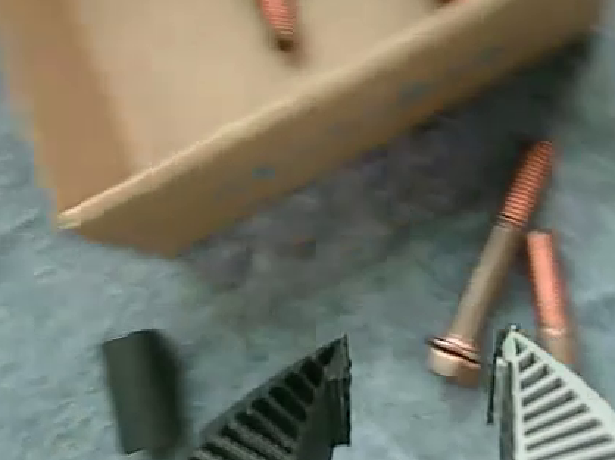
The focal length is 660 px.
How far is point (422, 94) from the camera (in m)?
0.182
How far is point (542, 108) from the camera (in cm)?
19.9
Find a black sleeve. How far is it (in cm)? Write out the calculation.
Position in the image: (143, 387)
Edges: (110, 400), (181, 388)
Apparent span = √((181 - 110)² + (400 - 388)²) = 72 px
True span ≈ 2.1 cm
Distance = focal length · true span / apparent span = 660 · 2.1 / 72 = 19.2 cm
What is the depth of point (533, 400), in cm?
10.7
